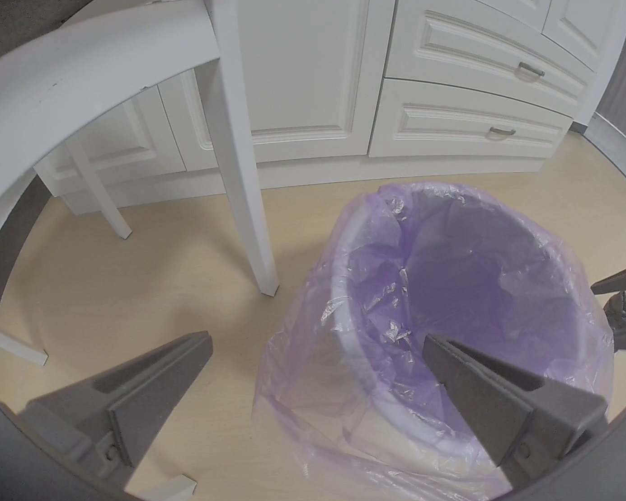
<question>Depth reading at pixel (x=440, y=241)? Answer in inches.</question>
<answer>9.3 inches.</answer>
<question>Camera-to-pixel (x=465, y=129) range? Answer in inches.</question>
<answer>18.3 inches.</answer>
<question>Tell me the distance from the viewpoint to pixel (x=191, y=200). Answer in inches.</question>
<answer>20.4 inches.</answer>
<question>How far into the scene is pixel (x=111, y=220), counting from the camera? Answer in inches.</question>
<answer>15.6 inches.</answer>
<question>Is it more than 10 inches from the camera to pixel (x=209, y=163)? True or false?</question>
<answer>True.</answer>
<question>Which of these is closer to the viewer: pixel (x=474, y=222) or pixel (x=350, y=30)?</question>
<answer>Pixel (x=474, y=222).</answer>
